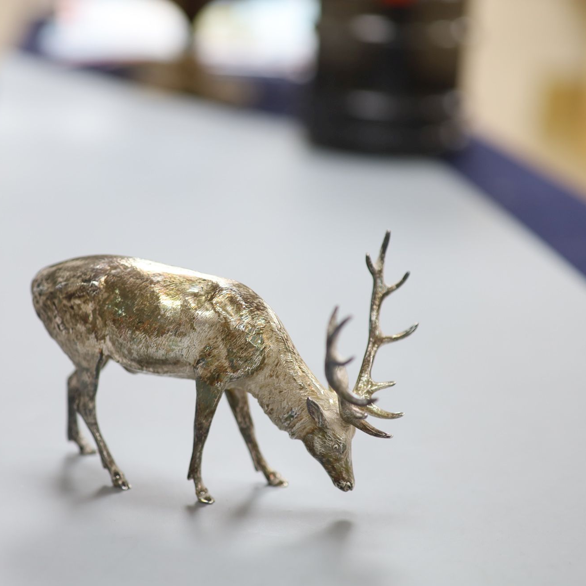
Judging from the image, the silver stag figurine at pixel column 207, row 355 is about 13.0 cm long.
